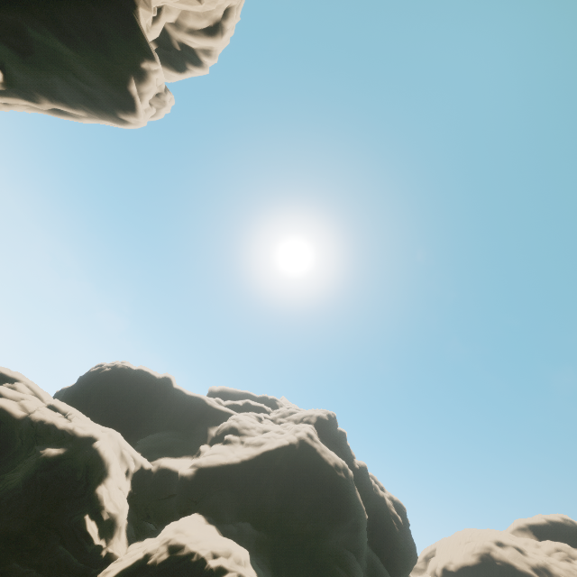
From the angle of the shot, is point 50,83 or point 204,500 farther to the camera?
point 204,500

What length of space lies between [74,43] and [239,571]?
36992mm

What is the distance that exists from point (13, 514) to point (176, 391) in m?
29.0

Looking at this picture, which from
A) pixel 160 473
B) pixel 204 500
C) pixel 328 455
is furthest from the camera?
pixel 328 455

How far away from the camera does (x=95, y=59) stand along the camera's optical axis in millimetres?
19562

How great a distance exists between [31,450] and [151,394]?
921 inches

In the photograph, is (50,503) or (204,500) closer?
(50,503)

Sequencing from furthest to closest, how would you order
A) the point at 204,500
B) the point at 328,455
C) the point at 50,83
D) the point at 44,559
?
the point at 328,455, the point at 204,500, the point at 50,83, the point at 44,559

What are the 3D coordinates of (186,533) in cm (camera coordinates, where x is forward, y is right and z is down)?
(2191, -777, 1859)

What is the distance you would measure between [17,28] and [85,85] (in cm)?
433

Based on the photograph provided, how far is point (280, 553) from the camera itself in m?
28.3

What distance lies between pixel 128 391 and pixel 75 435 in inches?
946

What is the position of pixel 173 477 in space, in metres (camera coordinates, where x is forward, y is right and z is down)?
(30.59, -12.19, 20.03)

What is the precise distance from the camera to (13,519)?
61.7ft

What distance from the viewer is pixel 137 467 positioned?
29.4m

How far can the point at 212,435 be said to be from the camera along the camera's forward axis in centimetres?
4062

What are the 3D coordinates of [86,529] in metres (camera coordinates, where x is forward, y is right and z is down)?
(18.52, -12.99, 15.48)

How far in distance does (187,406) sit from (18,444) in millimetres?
23289

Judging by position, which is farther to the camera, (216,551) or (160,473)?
(160,473)

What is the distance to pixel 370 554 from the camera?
4119cm

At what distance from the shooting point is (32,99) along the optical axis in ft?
76.4

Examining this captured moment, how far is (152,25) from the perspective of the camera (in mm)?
21031

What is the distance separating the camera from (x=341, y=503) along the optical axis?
1350 inches
